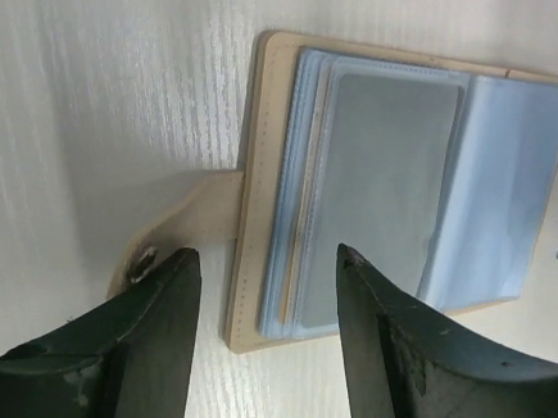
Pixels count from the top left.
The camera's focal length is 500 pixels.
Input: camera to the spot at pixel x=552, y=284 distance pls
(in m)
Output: 0.263
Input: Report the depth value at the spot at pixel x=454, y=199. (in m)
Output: 0.197
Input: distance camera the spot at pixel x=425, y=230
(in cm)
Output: 19.4
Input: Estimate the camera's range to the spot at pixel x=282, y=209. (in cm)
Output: 16.4
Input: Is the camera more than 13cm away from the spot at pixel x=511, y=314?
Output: Yes.
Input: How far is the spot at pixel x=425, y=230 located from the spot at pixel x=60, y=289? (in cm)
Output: 13.1
